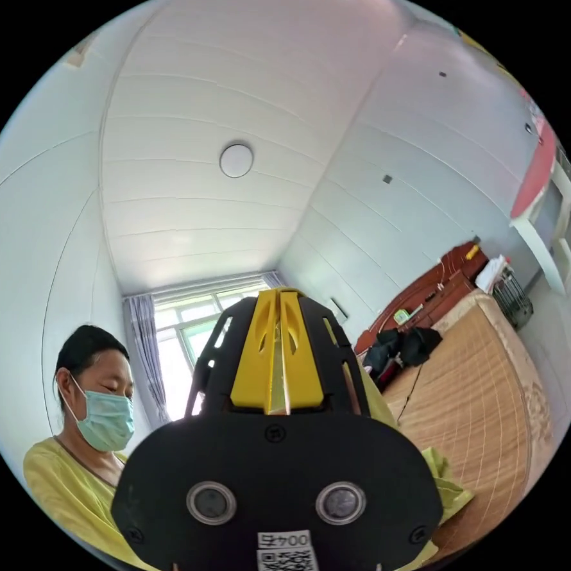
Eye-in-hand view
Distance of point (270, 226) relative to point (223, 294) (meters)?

Between point (223, 294) and point (270, 226), the distance is 1.58 m.

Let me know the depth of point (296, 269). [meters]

Point (296, 269) sits 3.71 m from the camera.

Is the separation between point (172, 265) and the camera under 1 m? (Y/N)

N

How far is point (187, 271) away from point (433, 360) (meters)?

In the real scene, point (187, 271) and point (433, 360) are separated by 3.64 m, point to point.

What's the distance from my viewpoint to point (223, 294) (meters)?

The image puts point (223, 294) at a depth of 3.41 m.

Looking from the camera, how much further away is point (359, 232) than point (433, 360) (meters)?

Point (359, 232) is more remote from the camera than point (433, 360) by 1.36 m.

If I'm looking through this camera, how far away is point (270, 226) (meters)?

In this image, the depth of point (270, 226) is roughly 3.16 m.

